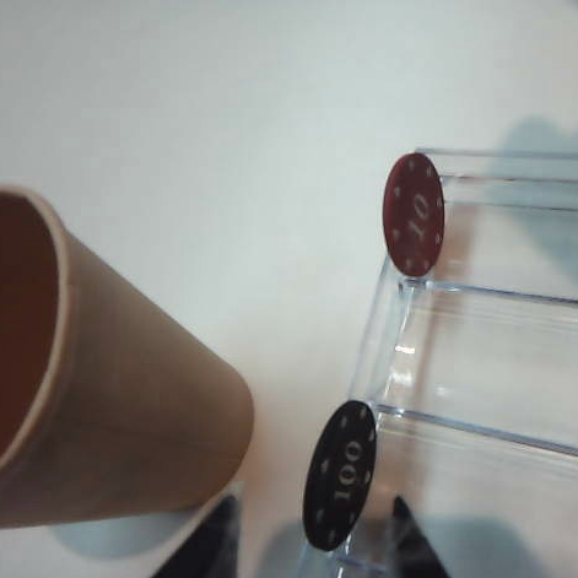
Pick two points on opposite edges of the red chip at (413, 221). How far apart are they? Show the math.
True size ≈ 3.7 cm
Endpoints: (413, 154), (413, 275)
Apparent size = 275 − 154 = 121 px
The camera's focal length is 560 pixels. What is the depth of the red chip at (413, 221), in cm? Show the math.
Distance = focal length × true size / apparent size = 560 × 3.7 / 121 = 17.1 cm
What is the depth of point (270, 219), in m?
0.218
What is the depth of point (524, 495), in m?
0.153
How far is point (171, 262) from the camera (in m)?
0.223
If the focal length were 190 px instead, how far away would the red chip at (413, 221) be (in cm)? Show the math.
Distance = focal length × true size / apparent size = 190 × 3.7 / 121 = 5.8 cm
